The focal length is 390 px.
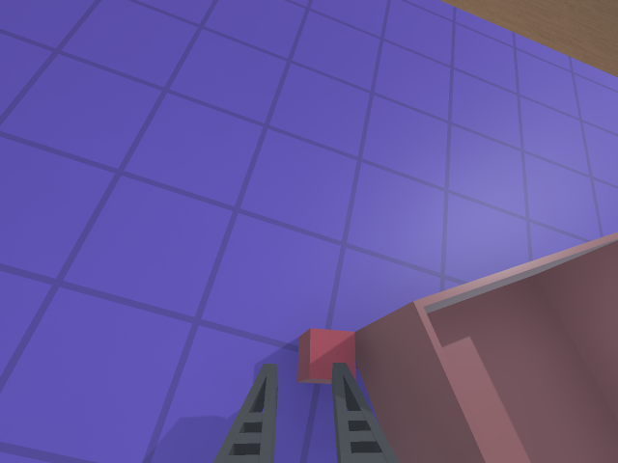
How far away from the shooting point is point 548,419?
0.588ft

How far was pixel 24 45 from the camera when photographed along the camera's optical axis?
0.192m

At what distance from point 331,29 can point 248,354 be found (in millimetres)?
217

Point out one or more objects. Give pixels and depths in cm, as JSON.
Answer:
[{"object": "cube", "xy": [323, 354], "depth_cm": 14.8}]

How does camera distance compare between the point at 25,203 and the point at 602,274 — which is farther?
the point at 602,274

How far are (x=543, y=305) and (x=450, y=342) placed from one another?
0.064 m

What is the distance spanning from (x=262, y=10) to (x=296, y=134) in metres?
0.100

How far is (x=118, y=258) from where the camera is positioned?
0.528ft

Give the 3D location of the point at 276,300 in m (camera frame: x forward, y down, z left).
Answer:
(0.172, 0.031, 0.014)

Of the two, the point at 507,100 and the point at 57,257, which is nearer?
the point at 57,257

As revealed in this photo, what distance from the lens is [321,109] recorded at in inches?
8.96

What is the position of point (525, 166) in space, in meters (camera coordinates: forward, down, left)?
(0.255, -0.043, -0.143)

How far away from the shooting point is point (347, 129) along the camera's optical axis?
22.6 cm

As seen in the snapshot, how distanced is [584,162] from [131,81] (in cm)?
29.8

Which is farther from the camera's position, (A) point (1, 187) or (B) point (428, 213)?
(B) point (428, 213)

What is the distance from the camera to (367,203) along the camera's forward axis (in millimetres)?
208

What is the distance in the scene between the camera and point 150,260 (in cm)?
16.4

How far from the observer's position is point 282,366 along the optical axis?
16.0 centimetres
